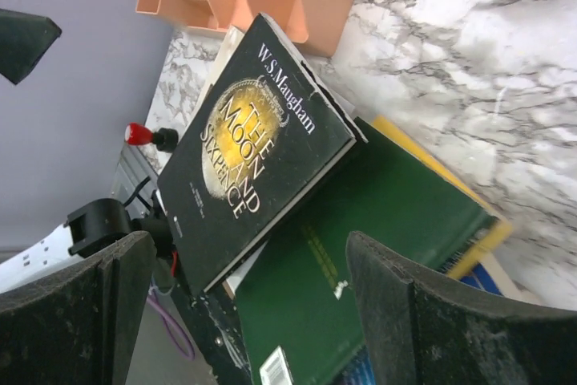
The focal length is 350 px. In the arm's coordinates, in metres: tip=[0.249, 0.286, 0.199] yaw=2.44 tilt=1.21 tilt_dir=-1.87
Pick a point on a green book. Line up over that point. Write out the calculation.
Green book: pixel (387, 198)
Going straight down, the gripper lands at: (426, 242)
Error right in the picture ≈ 0.002 m
Error up in the picture ≈ 0.029 m
Picture right, in the arm's axes = (cos(yaw), sin(yaw)) = (cos(2.44), sin(2.44)) = (-0.764, 0.645)
Picture up, in the arm's axes = (-sin(yaw), cos(yaw)) = (-0.645, -0.764)
Move = error right × picture right + error up × picture up = 0.002 × (-0.764, 0.645) + 0.029 × (-0.645, -0.764) = (-0.020, -0.021) m
Goal = tip + move = (0.249, 0.286) + (-0.020, -0.021) = (0.229, 0.265) m
Distance to move = √((-0.020)² + (-0.021)²) = 0.029 m
Lined up already (within 0.02 m)? 0.029 ≥ 0.02, so no
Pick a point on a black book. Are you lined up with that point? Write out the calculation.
Black book: pixel (272, 132)
Going straight down, the gripper lands at: (426, 242)
Error right in the picture ≈ -0.065 m
Error up in the picture ≈ 0.084 m
Picture right, in the arm's axes = (cos(yaw), sin(yaw)) = (cos(2.44), sin(2.44)) = (-0.764, 0.645)
Picture up, in the arm's axes = (-sin(yaw), cos(yaw)) = (-0.645, -0.764)
Move = error right × picture right + error up × picture up = -0.065 × (-0.764, 0.645) + 0.084 × (-0.645, -0.764) = (-0.005, -0.106) m
Goal = tip + move = (0.249, 0.286) + (-0.005, -0.106) = (0.244, 0.180) m
Distance to move = √((-0.005)² + (-0.106)²) = 0.106 m
Lined up (within 0.02 m)? 0.106 ≥ 0.02, so no
